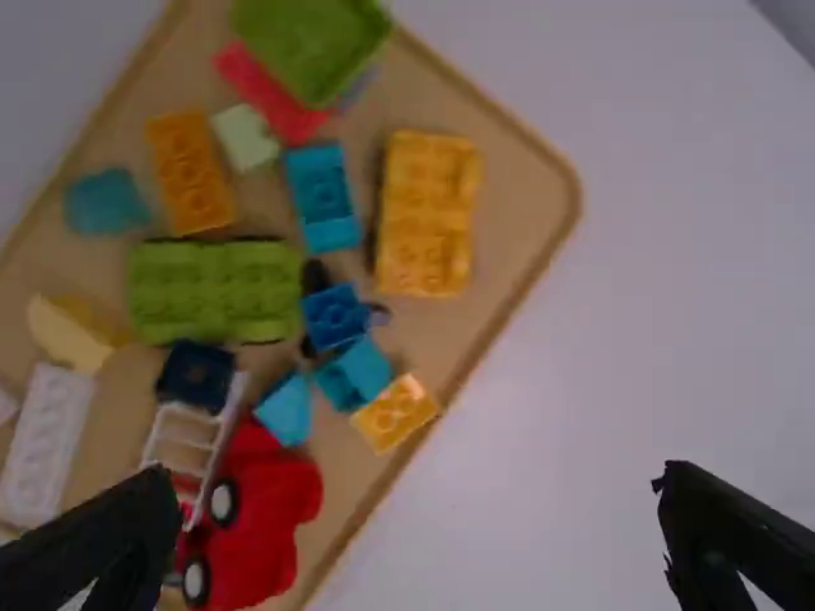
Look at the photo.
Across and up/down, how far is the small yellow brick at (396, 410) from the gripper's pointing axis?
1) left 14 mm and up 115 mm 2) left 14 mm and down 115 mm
2) left 14 mm and down 115 mm
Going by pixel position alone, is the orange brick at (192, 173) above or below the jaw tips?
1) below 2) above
2) above
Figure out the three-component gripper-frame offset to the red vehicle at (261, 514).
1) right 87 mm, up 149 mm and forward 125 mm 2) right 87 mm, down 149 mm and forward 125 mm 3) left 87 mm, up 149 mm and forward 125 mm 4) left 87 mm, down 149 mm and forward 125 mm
4) left 87 mm, down 149 mm and forward 125 mm
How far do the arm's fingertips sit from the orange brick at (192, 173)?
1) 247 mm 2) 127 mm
1) 247 mm
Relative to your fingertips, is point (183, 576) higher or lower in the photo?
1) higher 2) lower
2) lower
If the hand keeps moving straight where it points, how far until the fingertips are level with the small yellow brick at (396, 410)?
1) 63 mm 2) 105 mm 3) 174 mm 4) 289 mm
3) 174 mm
